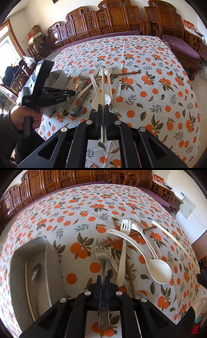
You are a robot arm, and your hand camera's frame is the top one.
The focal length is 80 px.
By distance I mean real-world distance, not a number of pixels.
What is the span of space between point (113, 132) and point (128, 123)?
0.411 feet

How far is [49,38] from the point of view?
139.3 centimetres

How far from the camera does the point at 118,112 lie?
200mm

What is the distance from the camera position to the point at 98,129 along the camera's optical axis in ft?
0.234

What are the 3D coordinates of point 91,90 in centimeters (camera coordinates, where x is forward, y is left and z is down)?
(27.1, 3.9, 1.1)

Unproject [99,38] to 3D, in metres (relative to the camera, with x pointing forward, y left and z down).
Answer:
(1.006, 0.057, -0.719)

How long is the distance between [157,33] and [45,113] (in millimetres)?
1079

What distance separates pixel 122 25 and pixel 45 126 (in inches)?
55.12

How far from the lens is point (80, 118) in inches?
8.46

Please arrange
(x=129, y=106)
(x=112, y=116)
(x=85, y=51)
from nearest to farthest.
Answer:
(x=112, y=116)
(x=129, y=106)
(x=85, y=51)

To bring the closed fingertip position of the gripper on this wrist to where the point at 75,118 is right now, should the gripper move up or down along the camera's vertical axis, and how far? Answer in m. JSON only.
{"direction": "down", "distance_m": 0.058}

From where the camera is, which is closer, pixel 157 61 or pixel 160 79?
pixel 160 79

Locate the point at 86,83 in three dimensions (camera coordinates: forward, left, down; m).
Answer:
(0.300, 0.065, -0.016)

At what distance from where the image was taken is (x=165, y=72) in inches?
9.15

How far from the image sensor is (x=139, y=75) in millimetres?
255

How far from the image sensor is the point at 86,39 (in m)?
1.140

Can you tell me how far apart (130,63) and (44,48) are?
2057 mm

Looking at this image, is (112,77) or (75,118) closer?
(75,118)

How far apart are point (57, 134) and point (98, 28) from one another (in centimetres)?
143.7

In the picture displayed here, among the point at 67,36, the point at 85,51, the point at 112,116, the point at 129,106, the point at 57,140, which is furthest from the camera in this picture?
the point at 67,36

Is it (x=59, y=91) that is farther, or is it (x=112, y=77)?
(x=112, y=77)

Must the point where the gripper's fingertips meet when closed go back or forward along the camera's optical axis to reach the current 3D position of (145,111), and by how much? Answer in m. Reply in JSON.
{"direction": "forward", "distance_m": 0.049}

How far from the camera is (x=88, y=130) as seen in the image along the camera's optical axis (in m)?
0.070

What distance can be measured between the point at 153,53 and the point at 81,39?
4.512 ft

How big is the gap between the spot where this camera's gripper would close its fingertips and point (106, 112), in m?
0.029

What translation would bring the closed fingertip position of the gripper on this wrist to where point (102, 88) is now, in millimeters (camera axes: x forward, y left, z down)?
(26, 2, -34)

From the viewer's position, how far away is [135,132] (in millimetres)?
67
